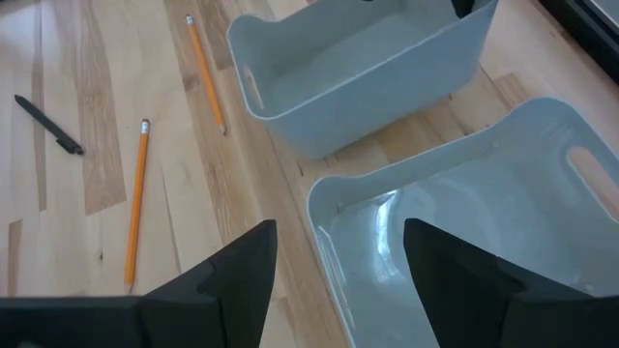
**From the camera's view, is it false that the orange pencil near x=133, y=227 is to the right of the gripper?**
yes

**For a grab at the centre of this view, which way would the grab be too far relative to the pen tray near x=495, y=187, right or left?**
left

